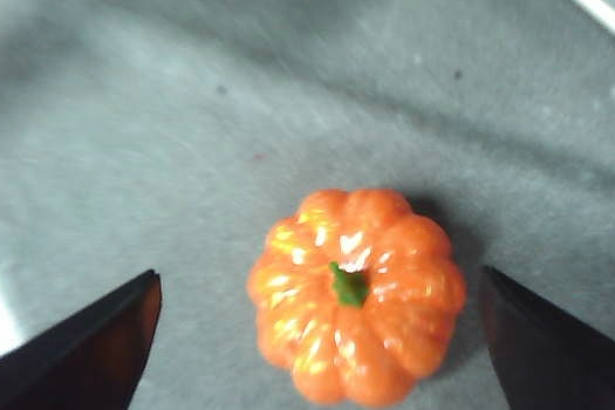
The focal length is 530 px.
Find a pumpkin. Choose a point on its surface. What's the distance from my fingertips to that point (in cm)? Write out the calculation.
Where the fingertips would meet: pixel (322, 285), depth ≈ 12.3 cm
Pumpkin: pixel (357, 295), depth ≈ 17.1 cm
Forward = object depth − fingertip depth = 17.1 − 12.3 = 4.8 cm
Right of the fingertips ≈ 1.2 cm
Down from the fingertips ≈ 1.5 cm
Distance = √(forward² + right² + down²) = √(4.8² + 1.2² + 1.5²) = 5.2 cm
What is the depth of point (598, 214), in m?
0.210
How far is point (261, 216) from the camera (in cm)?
24.5
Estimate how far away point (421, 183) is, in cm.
23.0
